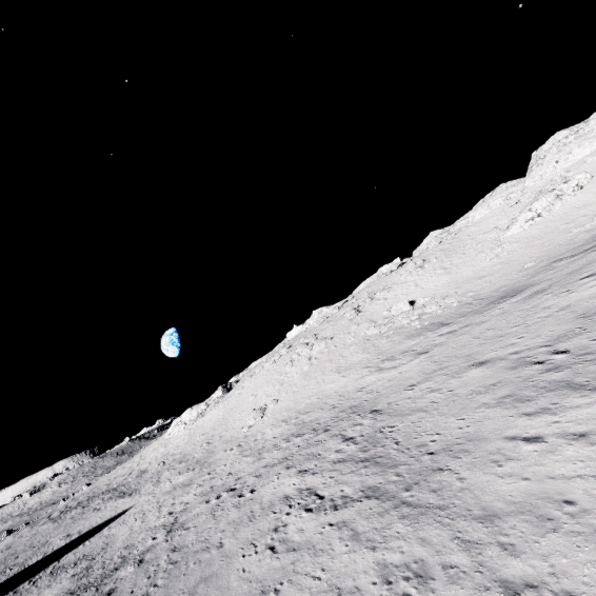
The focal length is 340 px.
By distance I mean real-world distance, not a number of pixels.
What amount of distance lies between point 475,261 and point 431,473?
38295 millimetres

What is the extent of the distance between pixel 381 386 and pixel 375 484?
39.0 feet

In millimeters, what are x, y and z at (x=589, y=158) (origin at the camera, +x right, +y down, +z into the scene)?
(40199, -19230, 48427)

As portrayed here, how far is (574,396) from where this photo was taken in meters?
12.5

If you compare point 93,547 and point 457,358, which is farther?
point 93,547

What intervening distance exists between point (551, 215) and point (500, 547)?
153 feet

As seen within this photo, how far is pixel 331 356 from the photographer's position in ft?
135

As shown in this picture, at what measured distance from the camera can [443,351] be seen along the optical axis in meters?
24.8

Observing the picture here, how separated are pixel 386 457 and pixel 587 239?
31290 mm

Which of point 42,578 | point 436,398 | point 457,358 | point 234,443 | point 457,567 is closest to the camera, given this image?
point 457,567

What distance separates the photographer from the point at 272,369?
5119 centimetres

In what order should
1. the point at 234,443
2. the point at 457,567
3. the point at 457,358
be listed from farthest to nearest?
1. the point at 234,443
2. the point at 457,358
3. the point at 457,567

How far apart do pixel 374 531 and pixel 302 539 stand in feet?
9.98

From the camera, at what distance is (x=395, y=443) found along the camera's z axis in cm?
1584

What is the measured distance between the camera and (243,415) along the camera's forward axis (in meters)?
41.5

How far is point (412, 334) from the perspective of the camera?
34702mm

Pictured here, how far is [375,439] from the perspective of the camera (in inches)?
684

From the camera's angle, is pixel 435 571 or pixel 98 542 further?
pixel 98 542

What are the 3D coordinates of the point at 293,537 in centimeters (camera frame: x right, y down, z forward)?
(-22, 928, 1300)

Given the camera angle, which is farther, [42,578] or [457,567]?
[42,578]

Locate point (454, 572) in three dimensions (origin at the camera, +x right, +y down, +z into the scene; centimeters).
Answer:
(386, 684, 852)

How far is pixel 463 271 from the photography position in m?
44.0

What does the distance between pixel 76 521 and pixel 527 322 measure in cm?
4586
